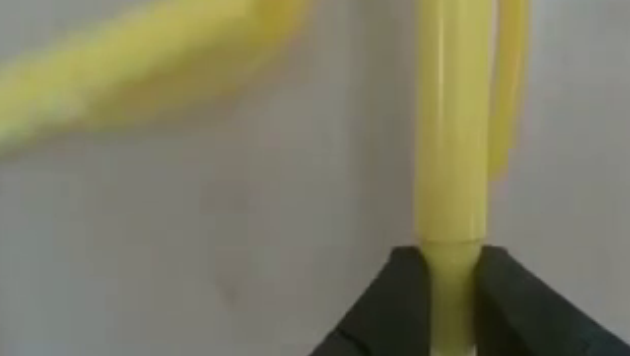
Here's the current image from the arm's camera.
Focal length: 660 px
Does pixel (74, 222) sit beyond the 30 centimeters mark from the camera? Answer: No.
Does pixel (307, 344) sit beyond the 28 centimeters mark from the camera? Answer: No.
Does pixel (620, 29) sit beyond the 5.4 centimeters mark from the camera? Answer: Yes.
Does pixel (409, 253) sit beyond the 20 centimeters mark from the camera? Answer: No.
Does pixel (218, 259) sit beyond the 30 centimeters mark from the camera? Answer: No.
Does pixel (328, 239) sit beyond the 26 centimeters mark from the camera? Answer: No.
